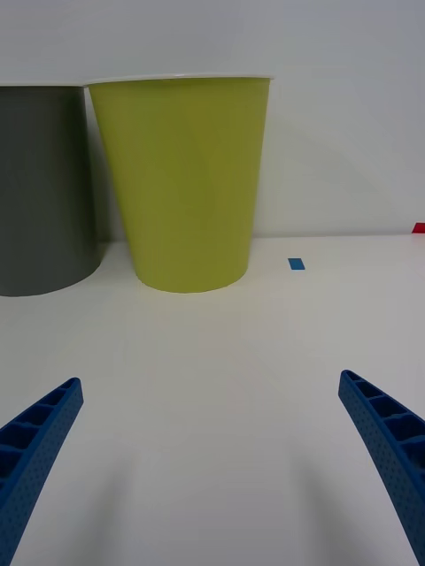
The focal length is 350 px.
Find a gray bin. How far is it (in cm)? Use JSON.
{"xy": [42, 190], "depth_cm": 37.9}
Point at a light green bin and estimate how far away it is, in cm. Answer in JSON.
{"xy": [184, 182], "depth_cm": 35.4}
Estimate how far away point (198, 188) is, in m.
0.359
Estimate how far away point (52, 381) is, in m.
0.298
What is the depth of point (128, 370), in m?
0.309
